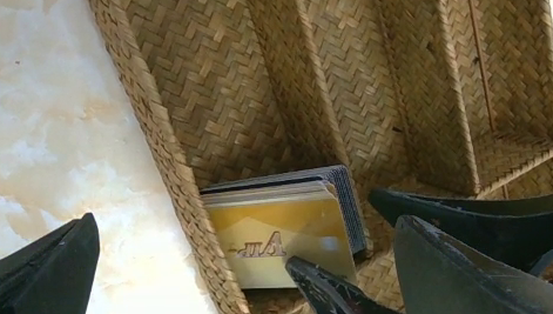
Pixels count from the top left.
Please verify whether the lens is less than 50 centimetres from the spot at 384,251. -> yes
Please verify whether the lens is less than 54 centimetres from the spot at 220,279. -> yes
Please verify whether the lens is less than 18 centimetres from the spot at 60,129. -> no
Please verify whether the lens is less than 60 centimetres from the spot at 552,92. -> yes
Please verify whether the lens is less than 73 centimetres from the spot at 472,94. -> yes
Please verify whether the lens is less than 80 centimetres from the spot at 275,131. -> yes
